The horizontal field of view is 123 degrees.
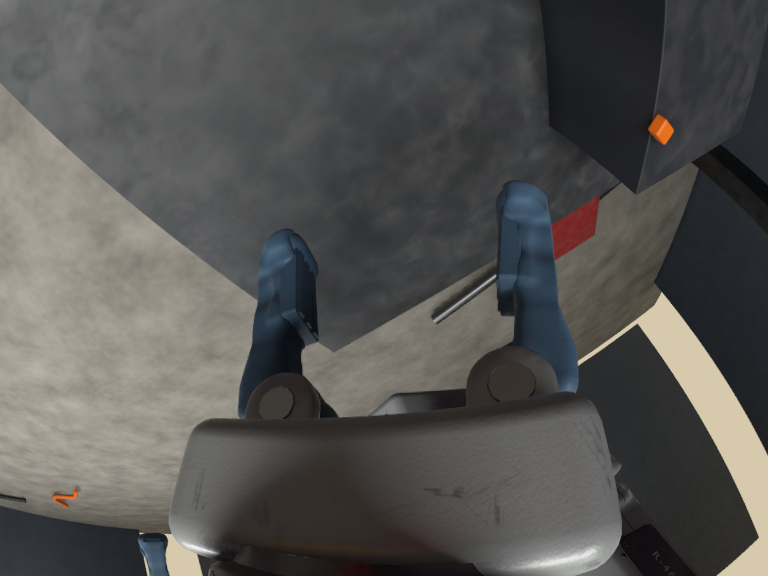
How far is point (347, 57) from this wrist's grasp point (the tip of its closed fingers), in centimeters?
24.6

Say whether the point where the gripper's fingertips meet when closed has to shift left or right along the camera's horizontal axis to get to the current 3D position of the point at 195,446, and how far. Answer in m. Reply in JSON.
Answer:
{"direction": "left", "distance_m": 0.040}

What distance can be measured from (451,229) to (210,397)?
2096mm

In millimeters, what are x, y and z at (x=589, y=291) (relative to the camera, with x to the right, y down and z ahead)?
(1912, 33, 2955)

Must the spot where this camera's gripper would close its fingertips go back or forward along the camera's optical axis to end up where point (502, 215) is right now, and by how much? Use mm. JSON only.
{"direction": "back", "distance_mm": 23}

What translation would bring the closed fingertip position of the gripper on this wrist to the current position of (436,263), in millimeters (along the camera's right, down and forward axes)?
(75, -18, 425)

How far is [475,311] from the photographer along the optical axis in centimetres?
236.5

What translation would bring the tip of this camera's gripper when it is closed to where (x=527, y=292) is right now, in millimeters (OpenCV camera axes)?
(28, 21, -42)

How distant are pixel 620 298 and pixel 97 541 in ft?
30.534

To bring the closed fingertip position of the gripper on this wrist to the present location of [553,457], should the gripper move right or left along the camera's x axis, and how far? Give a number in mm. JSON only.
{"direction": "right", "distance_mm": 16}

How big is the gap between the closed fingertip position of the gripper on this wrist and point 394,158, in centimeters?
28.5

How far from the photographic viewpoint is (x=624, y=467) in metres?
4.103

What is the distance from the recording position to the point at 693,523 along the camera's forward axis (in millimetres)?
3100

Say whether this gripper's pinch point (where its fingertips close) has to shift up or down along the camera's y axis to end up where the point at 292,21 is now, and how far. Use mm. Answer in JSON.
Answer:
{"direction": "up", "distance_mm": 202}

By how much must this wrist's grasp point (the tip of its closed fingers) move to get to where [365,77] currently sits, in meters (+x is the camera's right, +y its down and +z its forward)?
(-0.023, -0.178, 0.175)

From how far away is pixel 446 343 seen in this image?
2572 millimetres

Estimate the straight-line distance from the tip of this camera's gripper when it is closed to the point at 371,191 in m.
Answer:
0.296

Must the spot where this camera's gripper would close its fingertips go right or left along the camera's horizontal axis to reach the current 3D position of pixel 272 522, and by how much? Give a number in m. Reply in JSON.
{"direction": "left", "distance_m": 0.022}

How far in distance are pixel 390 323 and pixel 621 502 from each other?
1.920 meters

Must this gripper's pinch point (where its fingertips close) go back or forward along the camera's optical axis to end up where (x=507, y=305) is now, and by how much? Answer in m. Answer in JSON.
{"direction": "back", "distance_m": 0.031}
